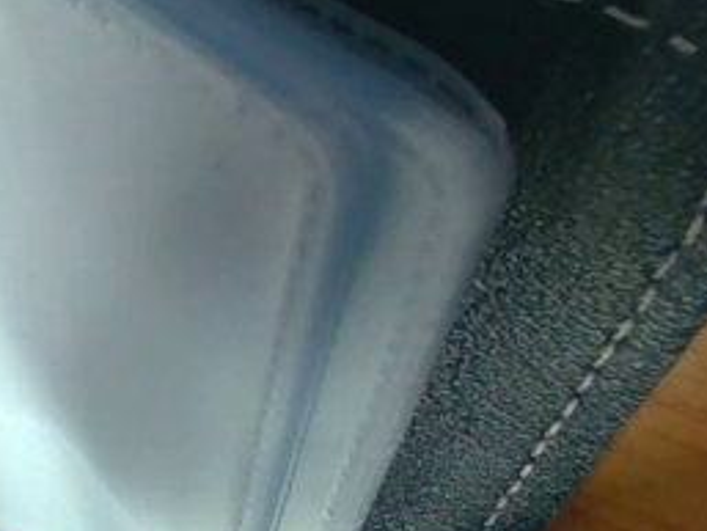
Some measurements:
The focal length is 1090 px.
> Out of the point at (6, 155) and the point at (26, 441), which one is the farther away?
The point at (26, 441).
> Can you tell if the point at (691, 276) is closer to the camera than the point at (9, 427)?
Yes.
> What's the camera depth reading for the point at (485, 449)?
8.0 cm.
